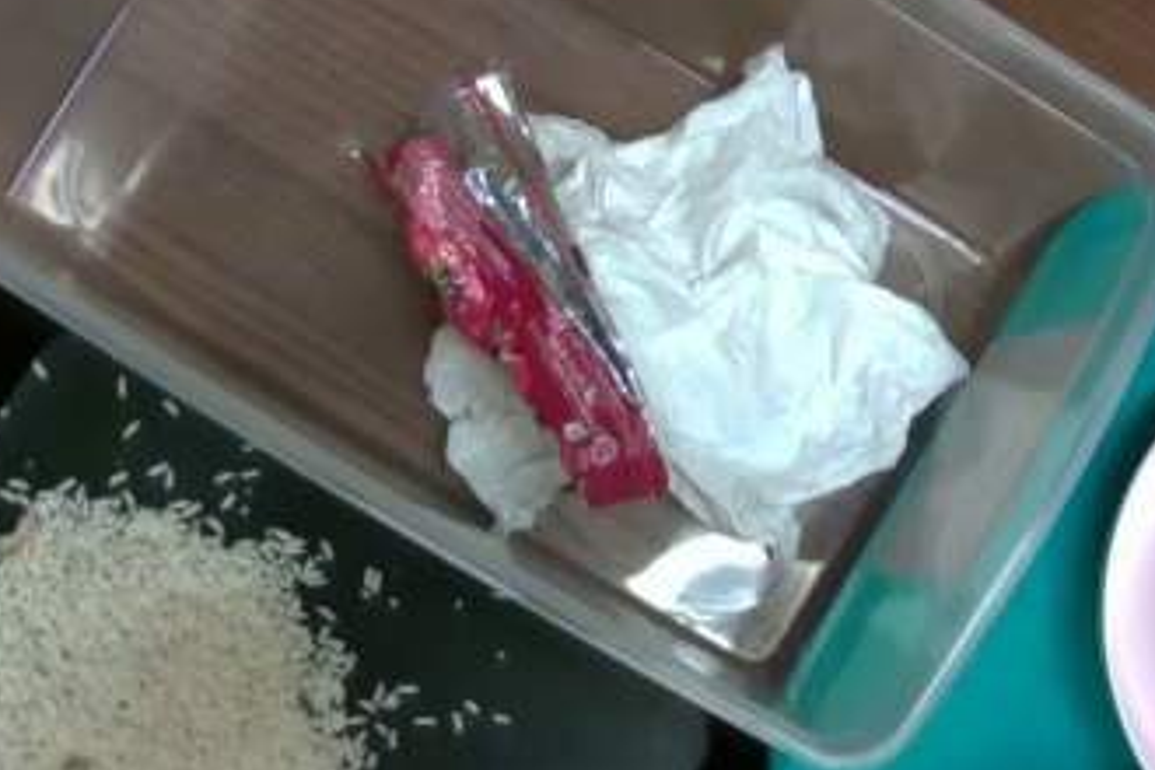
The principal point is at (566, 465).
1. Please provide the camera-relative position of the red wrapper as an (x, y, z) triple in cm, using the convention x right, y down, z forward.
(-2.9, -8.2, 32.2)
